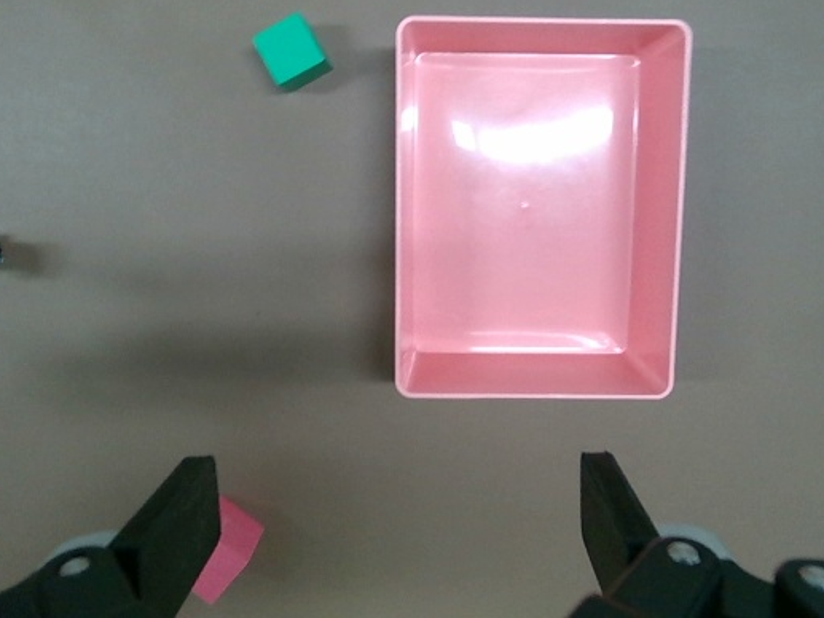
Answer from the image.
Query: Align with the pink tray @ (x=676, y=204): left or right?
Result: Right.
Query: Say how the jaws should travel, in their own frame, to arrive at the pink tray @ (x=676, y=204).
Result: Right: 21.7cm, up: 4.6cm and forward: 37.1cm.
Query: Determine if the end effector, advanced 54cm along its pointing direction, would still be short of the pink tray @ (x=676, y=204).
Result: No.
